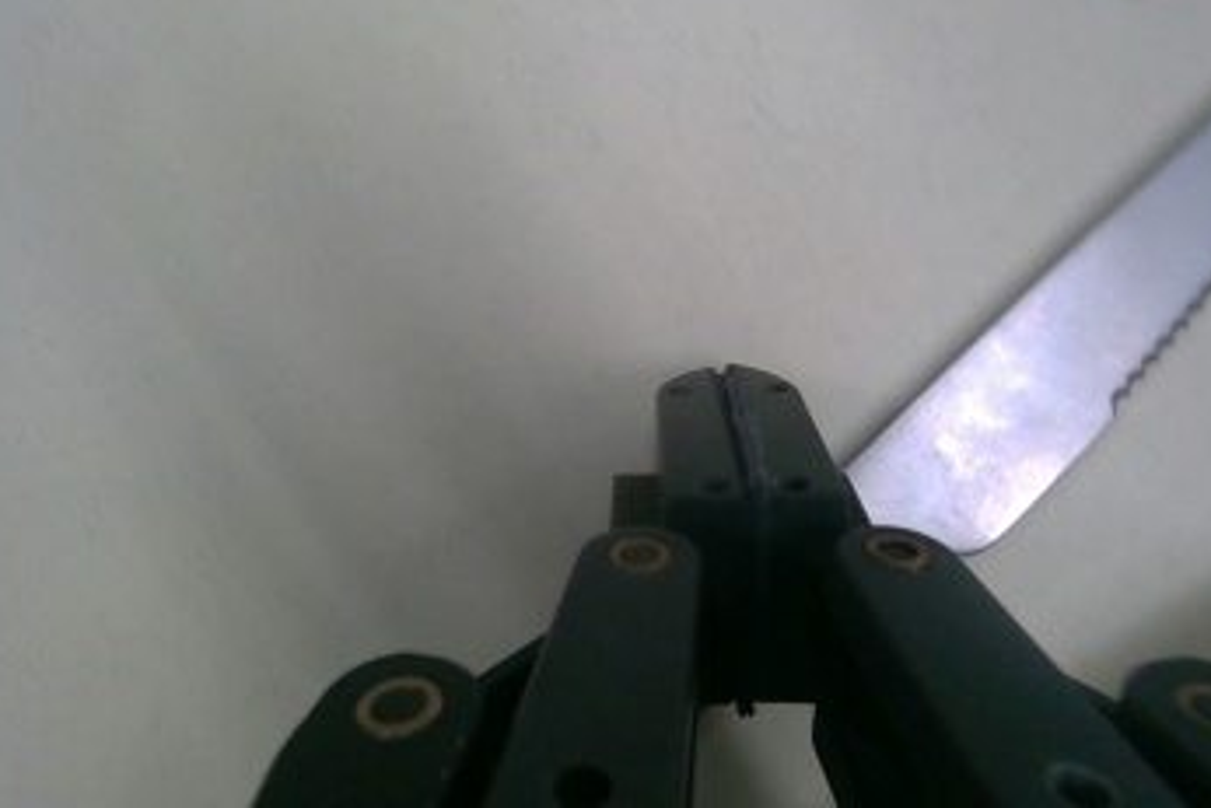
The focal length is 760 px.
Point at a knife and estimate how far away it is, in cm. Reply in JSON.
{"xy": [981, 442], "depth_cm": 10.9}
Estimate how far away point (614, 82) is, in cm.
11.7
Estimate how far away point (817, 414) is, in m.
0.111
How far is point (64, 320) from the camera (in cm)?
12.4
